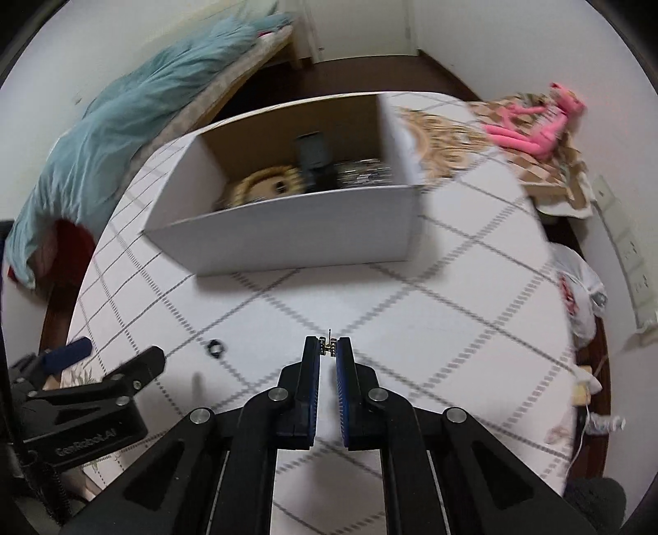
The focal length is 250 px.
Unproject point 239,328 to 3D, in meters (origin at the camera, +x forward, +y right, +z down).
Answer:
(0.172, -0.063, 0.034)

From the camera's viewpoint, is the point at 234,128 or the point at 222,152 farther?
the point at 222,152

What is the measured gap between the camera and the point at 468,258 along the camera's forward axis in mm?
162

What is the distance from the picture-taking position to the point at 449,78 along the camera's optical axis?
113.4 cm

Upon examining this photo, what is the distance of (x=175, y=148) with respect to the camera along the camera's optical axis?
0.350m

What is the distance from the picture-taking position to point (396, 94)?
11.32 inches

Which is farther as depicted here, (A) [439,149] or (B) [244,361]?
(A) [439,149]

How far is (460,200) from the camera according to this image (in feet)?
0.609

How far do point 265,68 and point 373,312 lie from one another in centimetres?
255.1

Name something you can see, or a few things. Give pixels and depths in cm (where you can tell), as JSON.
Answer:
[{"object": "dark watch", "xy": [314, 161], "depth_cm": 15.8}, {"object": "small metal earring", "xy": [329, 345]}, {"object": "bead bracelet", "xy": [269, 187]}, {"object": "white bag", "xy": [580, 288]}, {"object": "small dark ring", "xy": [215, 348]}, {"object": "open cardboard box", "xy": [287, 234], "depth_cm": 14.7}]

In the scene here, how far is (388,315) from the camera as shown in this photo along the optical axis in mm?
157

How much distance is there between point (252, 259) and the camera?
17.4 centimetres

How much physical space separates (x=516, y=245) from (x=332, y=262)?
0.483 ft

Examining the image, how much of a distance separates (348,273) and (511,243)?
133mm

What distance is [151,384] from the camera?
0.163 metres

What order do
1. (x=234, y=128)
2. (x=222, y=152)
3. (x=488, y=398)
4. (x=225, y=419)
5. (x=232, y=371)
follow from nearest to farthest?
(x=225, y=419) → (x=488, y=398) → (x=232, y=371) → (x=234, y=128) → (x=222, y=152)

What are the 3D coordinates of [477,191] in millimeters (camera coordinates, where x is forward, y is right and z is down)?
(186, 133, -78)

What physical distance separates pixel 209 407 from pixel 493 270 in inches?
8.83
